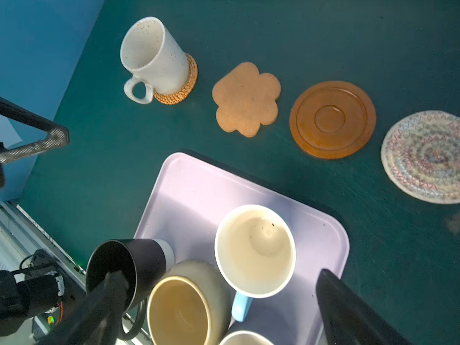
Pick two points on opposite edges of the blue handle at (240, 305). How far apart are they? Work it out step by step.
Real span ~ 2.6 cm
Endpoints: (235, 319), (244, 295)
Apparent span = sqrt((244 - 235)**2 + (319 - 295)**2) = 26 px
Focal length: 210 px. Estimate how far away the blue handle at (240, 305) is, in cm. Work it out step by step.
Distance = focal length * real span / apparent span = 210 * 2.6 / 26 = 21.0 cm
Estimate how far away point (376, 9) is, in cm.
31.4
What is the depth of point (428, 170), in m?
0.252
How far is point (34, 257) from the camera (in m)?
0.470
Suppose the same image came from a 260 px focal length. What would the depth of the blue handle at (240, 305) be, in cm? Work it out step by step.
Distance = focal length * real span / apparent span = 260 * 2.6 / 26 = 26.0 cm
